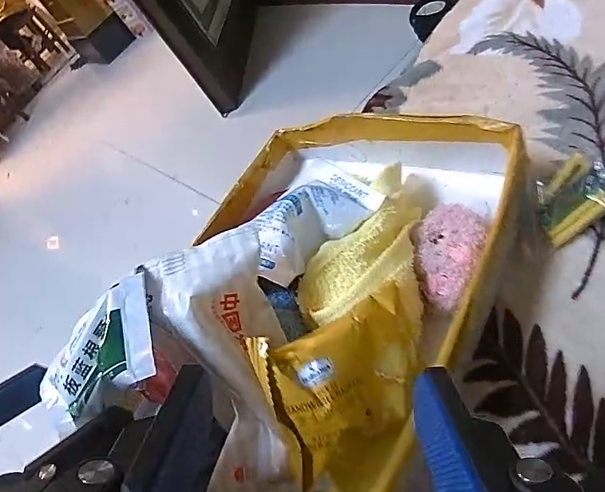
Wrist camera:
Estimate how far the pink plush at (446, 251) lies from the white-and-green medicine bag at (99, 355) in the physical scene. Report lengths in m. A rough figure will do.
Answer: Approx. 0.16 m
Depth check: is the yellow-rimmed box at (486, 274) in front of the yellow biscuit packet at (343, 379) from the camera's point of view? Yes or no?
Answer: No
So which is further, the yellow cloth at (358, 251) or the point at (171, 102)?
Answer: The point at (171, 102)
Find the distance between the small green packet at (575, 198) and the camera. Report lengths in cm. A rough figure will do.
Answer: Approx. 23 cm
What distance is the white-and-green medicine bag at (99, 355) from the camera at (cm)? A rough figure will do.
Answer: Approx. 20 cm
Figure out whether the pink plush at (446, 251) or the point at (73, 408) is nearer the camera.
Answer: The point at (73, 408)
